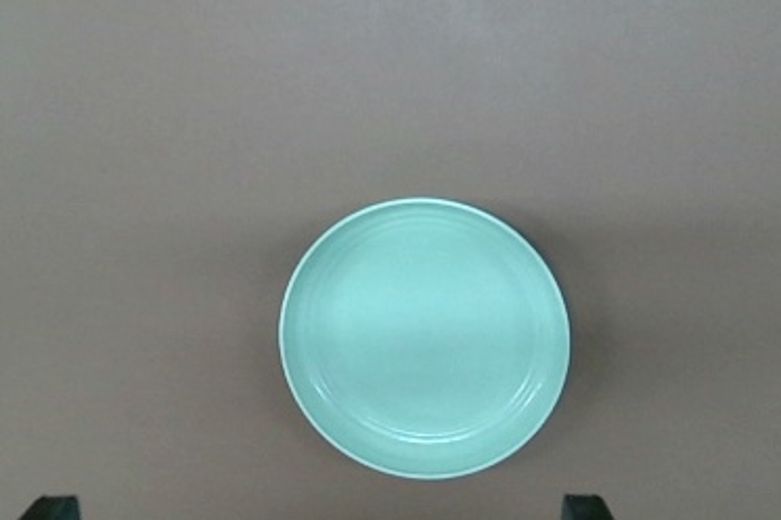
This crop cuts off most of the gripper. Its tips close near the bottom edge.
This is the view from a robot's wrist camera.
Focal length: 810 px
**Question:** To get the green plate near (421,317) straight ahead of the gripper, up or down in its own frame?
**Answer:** down

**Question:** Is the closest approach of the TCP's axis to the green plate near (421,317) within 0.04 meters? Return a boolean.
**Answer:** False

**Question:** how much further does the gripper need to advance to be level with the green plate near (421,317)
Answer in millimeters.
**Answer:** 403

